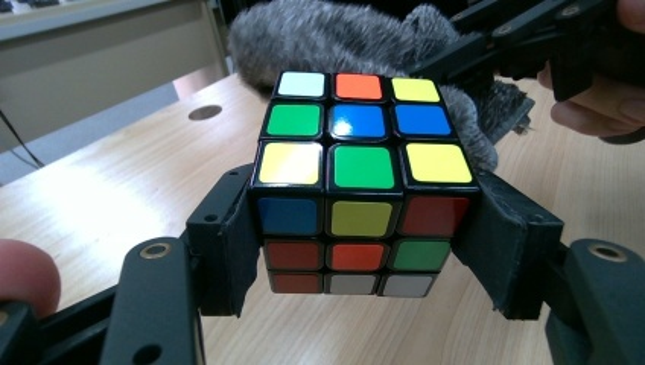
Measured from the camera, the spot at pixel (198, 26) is 68 inches away.
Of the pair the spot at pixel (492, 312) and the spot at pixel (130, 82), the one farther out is the spot at pixel (130, 82).
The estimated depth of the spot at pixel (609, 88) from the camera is 6 inches.
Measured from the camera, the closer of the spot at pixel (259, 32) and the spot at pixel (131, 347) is the spot at pixel (131, 347).
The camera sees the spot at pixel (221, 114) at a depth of 18 inches.
